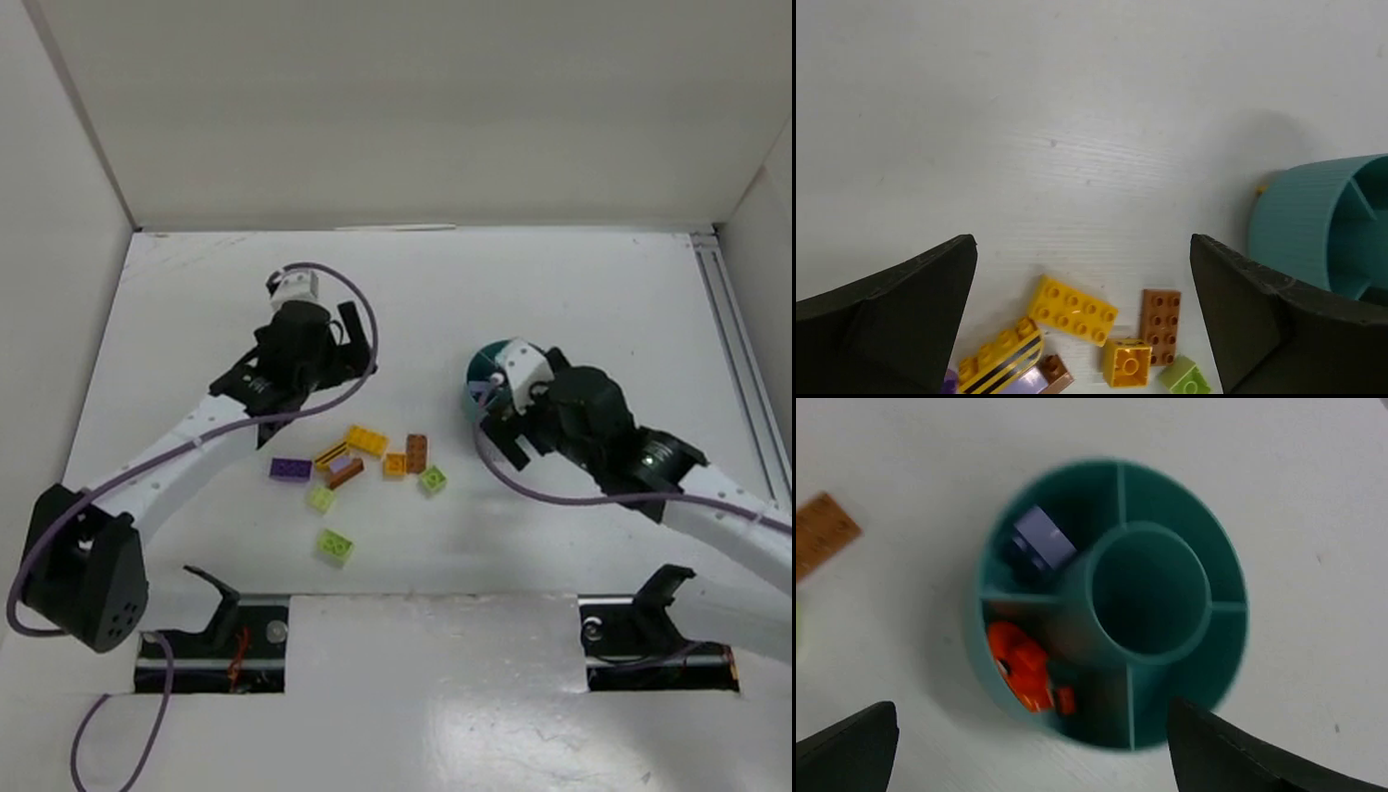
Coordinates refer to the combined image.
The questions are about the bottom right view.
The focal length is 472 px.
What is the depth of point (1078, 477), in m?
0.243
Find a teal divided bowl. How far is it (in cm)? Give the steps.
Location: (1224, 635)
Edges: (1066, 736), (1158, 473)
Span in pixels = √((1158 - 1066)² + (736 - 473)²) = 279 px
Real span ≈ 15.6 cm
Depth = focal length × real span / span in pixels = 472 × 15.6 / 279 = 26.4 cm
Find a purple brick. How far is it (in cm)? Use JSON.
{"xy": [1040, 540], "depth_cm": 25.7}
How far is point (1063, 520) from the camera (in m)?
0.279
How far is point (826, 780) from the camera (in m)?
0.102
